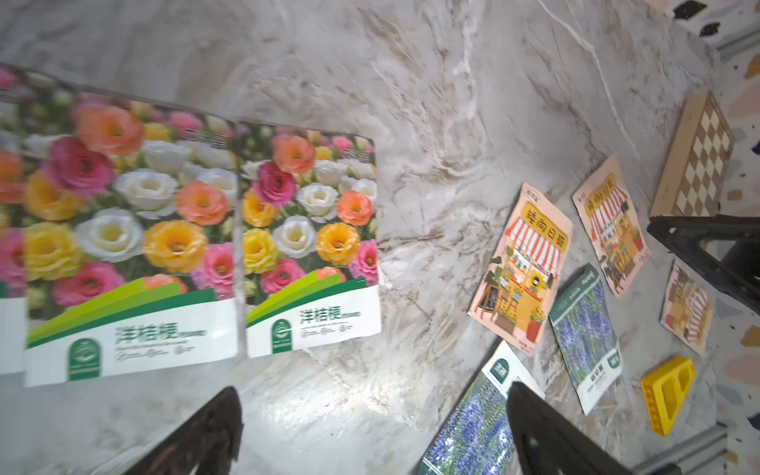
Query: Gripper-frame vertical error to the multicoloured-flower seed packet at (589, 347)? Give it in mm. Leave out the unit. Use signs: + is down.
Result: 198
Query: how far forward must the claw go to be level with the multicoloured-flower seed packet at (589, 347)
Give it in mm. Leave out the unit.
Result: 212
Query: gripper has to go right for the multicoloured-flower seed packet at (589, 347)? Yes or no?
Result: yes
